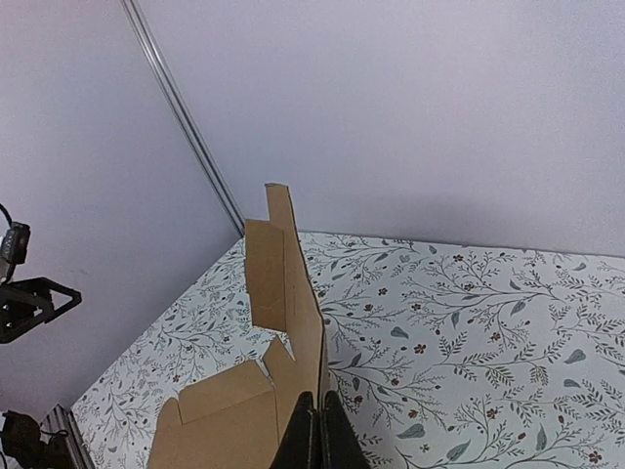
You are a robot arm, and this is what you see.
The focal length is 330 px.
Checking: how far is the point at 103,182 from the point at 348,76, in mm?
~598mm
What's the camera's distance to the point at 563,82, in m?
~0.31m
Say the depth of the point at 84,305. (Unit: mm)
~646mm
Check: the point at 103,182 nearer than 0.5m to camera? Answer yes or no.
No
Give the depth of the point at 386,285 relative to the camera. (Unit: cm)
~56cm
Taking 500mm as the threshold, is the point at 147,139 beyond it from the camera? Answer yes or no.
Yes
